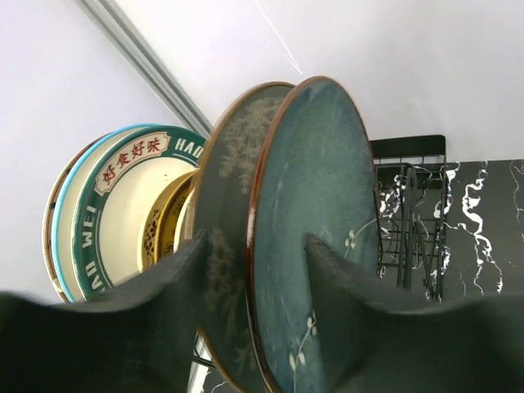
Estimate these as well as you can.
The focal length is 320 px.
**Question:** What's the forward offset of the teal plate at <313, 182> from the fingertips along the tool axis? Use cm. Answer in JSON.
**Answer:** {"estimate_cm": 4.1}

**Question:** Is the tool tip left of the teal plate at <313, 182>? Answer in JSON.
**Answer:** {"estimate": true}

